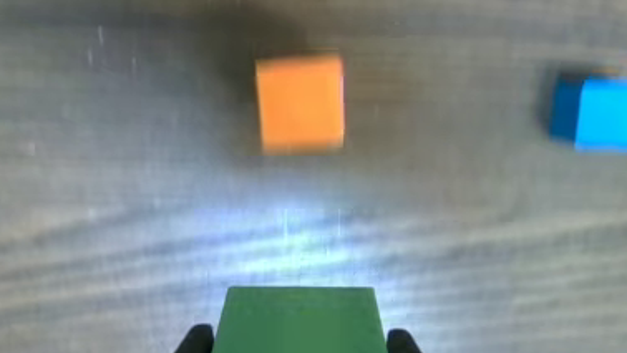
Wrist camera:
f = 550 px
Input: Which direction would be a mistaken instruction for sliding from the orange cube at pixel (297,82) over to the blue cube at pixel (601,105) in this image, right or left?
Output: left
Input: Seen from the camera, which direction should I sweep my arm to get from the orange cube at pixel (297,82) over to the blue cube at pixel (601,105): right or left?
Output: right
